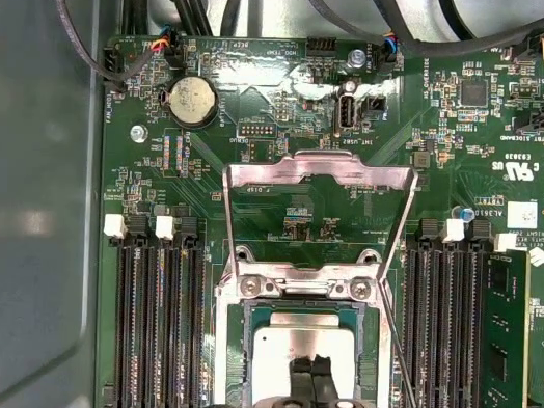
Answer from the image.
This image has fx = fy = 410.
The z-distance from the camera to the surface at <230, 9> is 7.7 in.
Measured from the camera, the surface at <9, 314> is 4.9 in away.
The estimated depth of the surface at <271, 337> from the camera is 6.6 in.
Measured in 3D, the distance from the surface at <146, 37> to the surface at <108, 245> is 3.7 in.
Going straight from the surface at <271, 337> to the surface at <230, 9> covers 5.9 in.
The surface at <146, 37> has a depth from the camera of 7.2 in.
